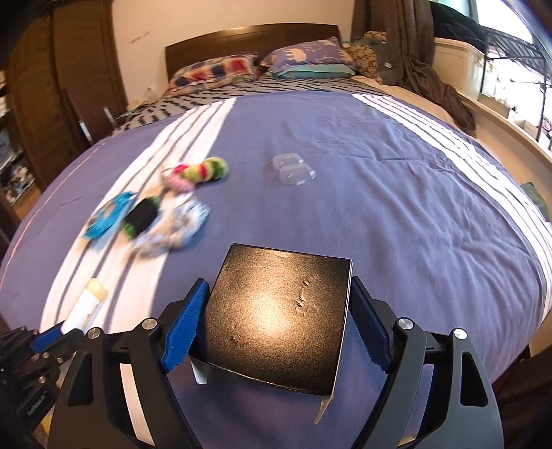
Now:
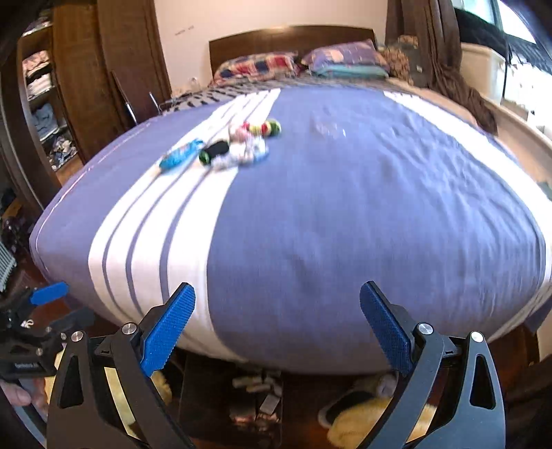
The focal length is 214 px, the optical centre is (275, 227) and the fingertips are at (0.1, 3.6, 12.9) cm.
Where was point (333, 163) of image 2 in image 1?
[298, 240]
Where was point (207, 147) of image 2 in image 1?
[130, 212]
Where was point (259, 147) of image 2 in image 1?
[190, 218]
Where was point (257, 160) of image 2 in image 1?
[187, 242]
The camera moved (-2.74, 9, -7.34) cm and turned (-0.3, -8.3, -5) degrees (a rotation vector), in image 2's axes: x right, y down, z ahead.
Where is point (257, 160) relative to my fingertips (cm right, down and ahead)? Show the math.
In image 1: (187, 242)
Lens distortion: small
Without the rotation = (187, 242) rotated by (0.3, 8.3, 5) degrees = (221, 234)
Disparity in y = 234 − 160 = 74 px
Pixels from centre = 234 − 227 = 7 px
Depth = (focal length × move down − pixels from centre × move ahead) / disparity = (214 × 9 − 7 × (-7.34)) / 74 = (1926 − (-51.38)) / 74 = 1977.38 / 74 = 26.7 cm
Right of the camera ≈ -2.4 cm
Down from the camera ≈ -8.7 cm
From the fingertips = (right, down, depth) − fingertips = (-2.4, -8.7, 26.7) − (0.1, 3.6, 12.9) = (-2.5, -12.3, 13.8) cm
Between the fingers? no
